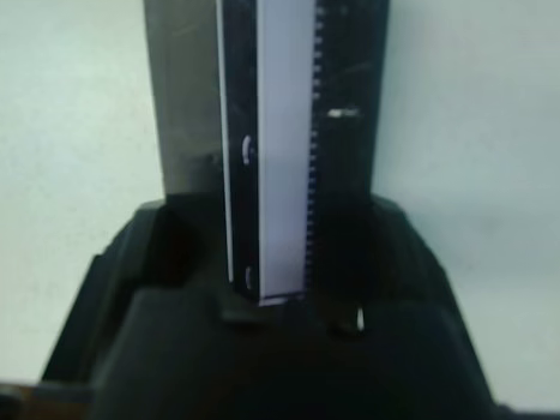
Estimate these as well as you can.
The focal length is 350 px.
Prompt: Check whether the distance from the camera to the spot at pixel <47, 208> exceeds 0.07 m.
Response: yes

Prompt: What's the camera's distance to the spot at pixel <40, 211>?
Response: 0.124 m from the camera.

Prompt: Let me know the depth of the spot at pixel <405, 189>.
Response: Roughly 0.129 m.

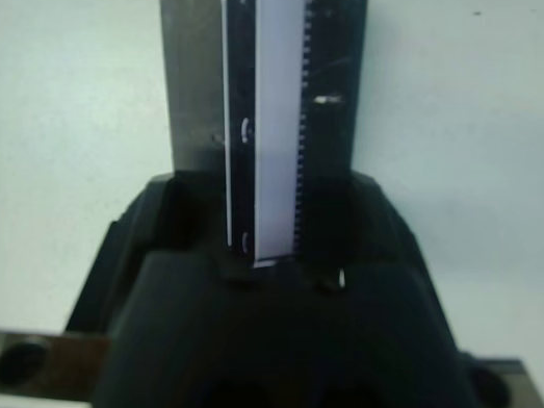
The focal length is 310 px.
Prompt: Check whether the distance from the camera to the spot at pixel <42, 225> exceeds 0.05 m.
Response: yes

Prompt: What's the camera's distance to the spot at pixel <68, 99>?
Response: 0.120 m from the camera.

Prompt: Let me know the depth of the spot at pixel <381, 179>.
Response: Roughly 0.129 m.

